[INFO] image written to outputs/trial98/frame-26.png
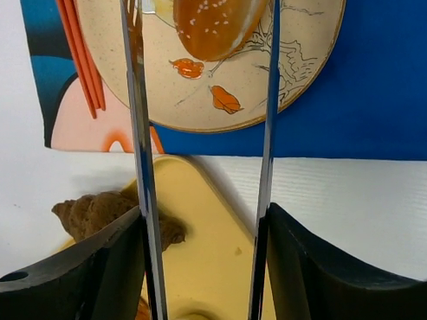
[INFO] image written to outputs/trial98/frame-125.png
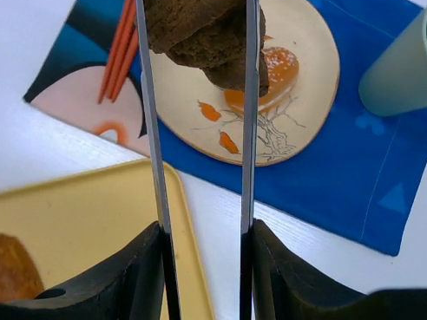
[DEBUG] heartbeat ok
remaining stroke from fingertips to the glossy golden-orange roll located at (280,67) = 8.3 inches
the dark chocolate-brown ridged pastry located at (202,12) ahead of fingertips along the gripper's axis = 3.1 inches
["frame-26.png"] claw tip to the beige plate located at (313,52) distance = 4.6 inches
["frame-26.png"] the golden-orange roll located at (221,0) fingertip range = 4.6 inches
